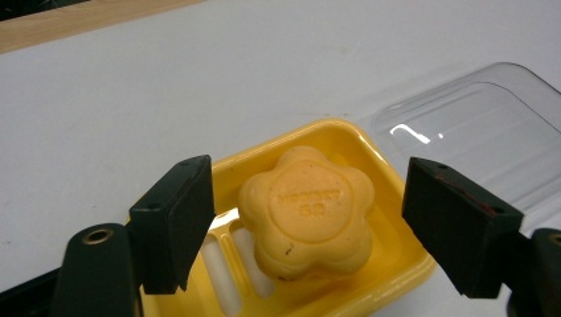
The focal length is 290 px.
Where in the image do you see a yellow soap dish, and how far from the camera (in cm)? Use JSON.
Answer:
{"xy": [387, 254], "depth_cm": 14.1}

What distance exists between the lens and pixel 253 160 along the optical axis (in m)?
0.15

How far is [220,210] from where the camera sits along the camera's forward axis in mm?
158

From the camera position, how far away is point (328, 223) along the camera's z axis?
0.391ft

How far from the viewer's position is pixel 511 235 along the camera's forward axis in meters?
0.07

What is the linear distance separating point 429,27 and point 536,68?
0.09 metres

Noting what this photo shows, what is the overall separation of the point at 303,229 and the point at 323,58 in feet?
0.54

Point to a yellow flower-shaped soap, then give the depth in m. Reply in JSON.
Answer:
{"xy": [307, 211], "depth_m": 0.122}

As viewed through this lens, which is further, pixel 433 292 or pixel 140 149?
pixel 140 149

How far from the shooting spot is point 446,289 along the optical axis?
0.15m

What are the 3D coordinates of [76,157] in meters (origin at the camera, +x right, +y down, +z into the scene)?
(-0.135, -0.001, 0.188)

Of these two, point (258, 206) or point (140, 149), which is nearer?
point (258, 206)

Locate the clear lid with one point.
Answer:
(476, 139)

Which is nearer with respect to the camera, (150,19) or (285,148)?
(285,148)

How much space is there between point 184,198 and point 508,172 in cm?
20.4

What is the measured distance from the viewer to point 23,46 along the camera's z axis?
0.806 ft

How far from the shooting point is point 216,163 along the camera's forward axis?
145 mm

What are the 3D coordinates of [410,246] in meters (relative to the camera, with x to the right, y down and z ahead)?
(0.061, 0.041, 0.133)

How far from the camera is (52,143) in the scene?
194mm

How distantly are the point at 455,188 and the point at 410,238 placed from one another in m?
0.07
